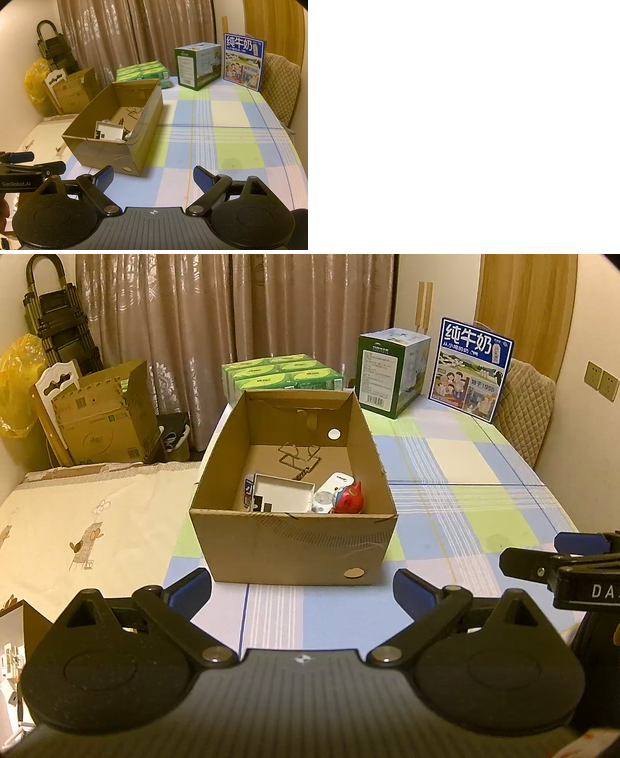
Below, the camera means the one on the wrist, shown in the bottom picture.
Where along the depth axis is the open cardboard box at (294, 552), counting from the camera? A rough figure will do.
The open cardboard box at (294, 552) sits about 12 in away.
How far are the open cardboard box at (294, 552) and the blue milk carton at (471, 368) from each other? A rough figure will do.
About 30 in.
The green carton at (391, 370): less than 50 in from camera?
yes
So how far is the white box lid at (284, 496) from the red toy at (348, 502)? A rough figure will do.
Straight line: 4 in.
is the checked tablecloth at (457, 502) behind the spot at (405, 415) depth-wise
no
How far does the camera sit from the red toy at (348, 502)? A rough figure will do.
The camera is 16 in from the red toy at (348, 502).
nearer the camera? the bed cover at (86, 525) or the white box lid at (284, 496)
The white box lid is closer to the camera.
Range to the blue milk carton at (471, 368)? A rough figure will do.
It's 27 in away.
